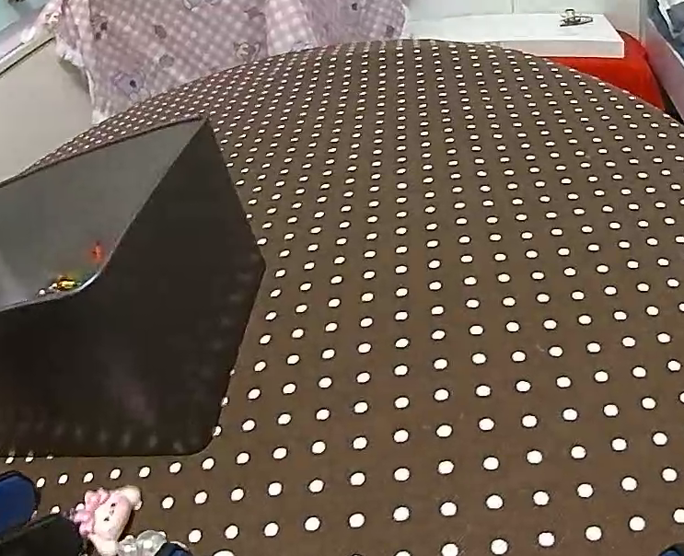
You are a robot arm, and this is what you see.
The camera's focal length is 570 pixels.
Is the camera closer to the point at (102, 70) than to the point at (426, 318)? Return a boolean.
false
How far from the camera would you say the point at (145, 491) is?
roughly 160 mm
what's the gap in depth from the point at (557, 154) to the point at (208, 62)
roughly 783 mm
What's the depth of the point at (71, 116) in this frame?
roughly 1049 mm
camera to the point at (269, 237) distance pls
roughly 245 mm
